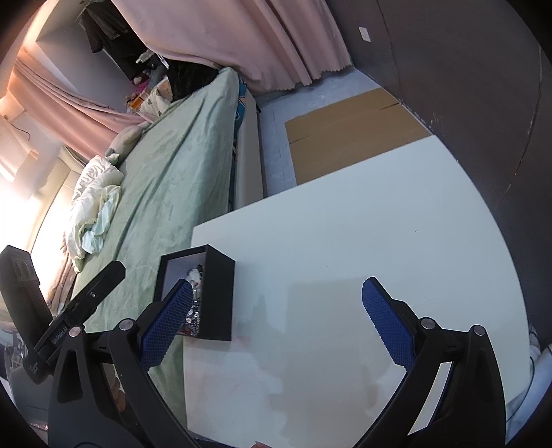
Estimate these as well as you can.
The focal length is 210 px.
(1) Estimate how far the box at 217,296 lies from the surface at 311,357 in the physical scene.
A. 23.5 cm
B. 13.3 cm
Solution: B.
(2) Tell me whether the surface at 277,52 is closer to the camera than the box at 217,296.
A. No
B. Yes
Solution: A.
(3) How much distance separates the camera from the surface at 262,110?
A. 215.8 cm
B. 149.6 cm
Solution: B.
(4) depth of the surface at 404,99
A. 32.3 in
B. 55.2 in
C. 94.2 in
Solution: A.
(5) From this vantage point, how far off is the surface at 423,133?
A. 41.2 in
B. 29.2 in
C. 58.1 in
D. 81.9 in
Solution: B.
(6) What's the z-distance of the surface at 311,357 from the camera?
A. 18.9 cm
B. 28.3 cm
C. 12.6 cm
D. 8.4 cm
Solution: A.
